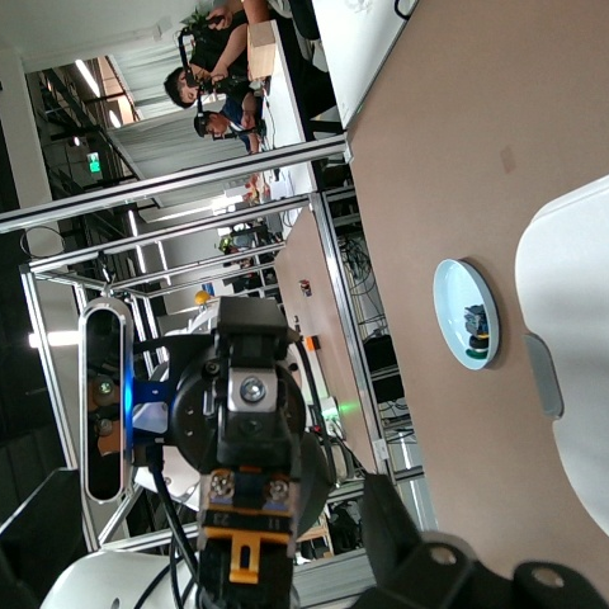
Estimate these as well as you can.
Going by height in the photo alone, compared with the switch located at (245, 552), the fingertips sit higher.
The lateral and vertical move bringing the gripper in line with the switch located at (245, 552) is 5 mm to the right and 66 mm down.
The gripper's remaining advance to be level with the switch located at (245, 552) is 63 mm.
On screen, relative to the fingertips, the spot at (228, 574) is lower.
